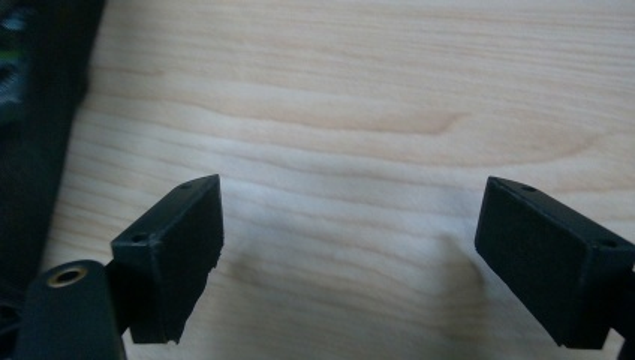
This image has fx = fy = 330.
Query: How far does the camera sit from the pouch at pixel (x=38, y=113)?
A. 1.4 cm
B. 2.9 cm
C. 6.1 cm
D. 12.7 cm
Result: D
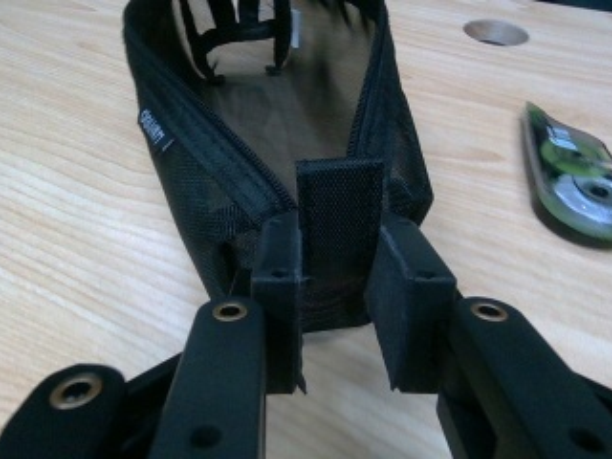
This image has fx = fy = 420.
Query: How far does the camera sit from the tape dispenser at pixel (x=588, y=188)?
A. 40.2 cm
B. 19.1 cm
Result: B
